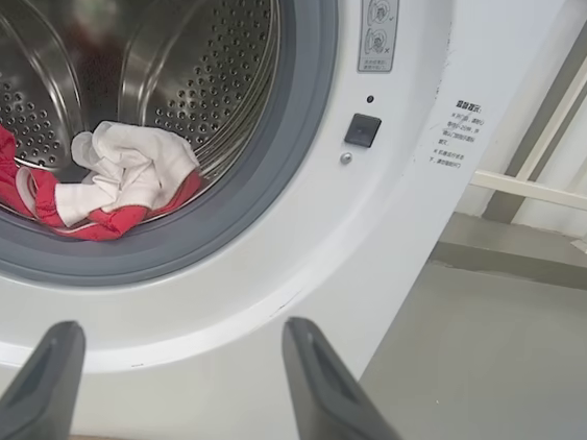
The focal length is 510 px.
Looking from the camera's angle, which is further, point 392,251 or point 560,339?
point 560,339

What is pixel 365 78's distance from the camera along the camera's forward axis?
0.37m

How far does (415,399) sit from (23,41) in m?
0.78

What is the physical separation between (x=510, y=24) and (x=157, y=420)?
0.42 m

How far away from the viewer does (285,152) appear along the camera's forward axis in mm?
379

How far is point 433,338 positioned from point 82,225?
2.646ft

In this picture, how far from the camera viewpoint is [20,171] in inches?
16.33

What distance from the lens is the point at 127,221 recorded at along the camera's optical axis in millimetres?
418

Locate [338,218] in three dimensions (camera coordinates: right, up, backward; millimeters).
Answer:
(33, 0, -420)

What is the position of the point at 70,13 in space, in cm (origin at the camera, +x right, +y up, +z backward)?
(-25.5, 24.1, -56.2)

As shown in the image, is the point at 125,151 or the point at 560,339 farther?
the point at 560,339

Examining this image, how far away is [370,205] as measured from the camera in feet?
1.36

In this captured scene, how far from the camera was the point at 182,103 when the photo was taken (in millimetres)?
641

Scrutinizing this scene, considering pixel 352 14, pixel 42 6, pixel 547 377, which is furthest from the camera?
pixel 547 377

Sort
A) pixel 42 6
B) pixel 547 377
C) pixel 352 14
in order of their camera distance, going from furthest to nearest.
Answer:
pixel 547 377
pixel 42 6
pixel 352 14

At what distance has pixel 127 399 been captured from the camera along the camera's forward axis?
439 millimetres

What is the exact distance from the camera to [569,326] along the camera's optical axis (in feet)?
4.13

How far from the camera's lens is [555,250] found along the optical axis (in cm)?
151.6

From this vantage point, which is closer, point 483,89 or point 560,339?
point 483,89

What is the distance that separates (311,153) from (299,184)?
0.02 m

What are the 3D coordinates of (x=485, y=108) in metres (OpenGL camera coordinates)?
(0.130, 0.077, -0.397)

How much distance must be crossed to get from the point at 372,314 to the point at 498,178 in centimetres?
115.6

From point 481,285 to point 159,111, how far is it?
0.97 meters
